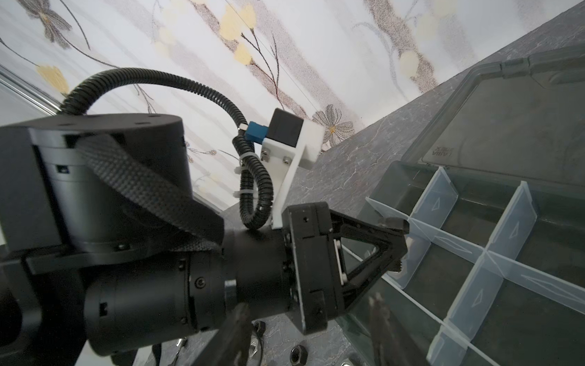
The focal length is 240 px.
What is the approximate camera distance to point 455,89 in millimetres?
372

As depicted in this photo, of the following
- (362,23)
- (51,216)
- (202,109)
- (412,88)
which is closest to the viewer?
(51,216)

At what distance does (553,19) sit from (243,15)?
1.625 ft

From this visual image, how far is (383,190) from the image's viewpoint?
12.21 inches

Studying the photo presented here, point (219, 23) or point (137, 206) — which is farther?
point (219, 23)

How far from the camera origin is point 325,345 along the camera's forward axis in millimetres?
294

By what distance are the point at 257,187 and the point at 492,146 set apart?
290mm

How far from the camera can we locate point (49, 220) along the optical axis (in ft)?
0.37

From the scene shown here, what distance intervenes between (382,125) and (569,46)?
10.17 inches

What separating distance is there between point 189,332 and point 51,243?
0.08m

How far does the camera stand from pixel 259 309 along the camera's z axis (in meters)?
0.14

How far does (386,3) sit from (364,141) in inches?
8.78

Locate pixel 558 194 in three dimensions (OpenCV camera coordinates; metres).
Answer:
(0.205, 0.008, 0.167)

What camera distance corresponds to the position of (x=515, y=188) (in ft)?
0.63

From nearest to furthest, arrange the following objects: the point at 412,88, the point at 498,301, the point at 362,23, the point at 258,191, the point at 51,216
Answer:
the point at 51,216 < the point at 258,191 < the point at 498,301 < the point at 362,23 < the point at 412,88

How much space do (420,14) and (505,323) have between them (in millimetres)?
420

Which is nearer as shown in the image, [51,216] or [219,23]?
[51,216]

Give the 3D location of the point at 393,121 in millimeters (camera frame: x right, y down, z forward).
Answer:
(197, -110, 444)

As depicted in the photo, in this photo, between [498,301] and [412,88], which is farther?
[412,88]

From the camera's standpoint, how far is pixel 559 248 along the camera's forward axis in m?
0.18

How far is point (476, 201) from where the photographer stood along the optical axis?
0.24 meters

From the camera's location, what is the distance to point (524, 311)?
174 mm

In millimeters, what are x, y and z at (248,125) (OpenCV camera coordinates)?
(-33, -42, 186)
